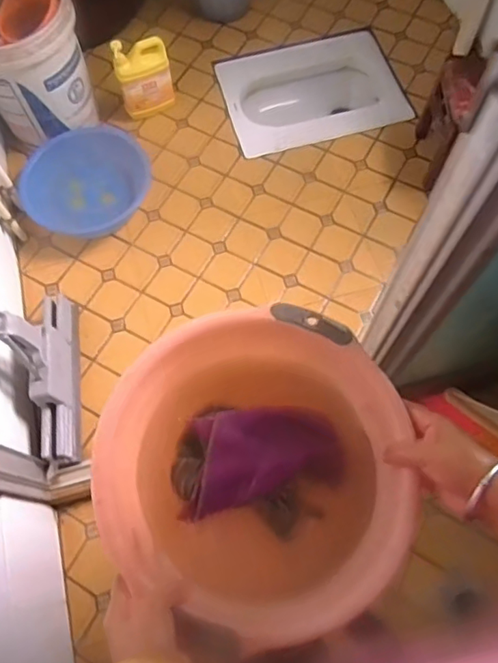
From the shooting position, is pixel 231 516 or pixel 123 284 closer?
pixel 231 516

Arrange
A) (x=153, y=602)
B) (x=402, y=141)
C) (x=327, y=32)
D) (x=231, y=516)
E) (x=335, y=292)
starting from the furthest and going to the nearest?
1. (x=327, y=32)
2. (x=402, y=141)
3. (x=335, y=292)
4. (x=231, y=516)
5. (x=153, y=602)

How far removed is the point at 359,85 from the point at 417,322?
4.337ft

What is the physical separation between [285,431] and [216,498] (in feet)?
0.323

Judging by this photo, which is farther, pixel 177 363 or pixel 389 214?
pixel 389 214

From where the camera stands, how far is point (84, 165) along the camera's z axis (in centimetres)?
148.7

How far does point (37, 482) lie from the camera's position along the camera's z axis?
1.130m

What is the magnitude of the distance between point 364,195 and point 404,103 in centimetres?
39.9

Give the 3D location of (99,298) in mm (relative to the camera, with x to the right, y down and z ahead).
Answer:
(-394, -88, 1399)

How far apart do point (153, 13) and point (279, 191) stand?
94.1 centimetres

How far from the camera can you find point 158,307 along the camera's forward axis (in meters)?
1.378

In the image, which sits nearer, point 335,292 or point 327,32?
point 335,292

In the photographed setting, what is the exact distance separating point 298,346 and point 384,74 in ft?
4.906

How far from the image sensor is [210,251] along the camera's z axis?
1449 mm

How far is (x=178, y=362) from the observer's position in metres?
0.558

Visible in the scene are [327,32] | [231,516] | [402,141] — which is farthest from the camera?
[327,32]

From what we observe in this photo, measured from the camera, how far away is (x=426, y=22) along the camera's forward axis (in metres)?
1.790

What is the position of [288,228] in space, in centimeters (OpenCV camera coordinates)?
(10.9, -28.4, 147.1)

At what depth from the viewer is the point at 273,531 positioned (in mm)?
533

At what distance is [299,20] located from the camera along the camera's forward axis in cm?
185.1

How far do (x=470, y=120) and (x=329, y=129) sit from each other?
4.212 ft

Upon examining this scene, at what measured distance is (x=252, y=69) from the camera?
177.3cm

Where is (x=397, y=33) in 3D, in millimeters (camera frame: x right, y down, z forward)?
(496, -998, 1782)
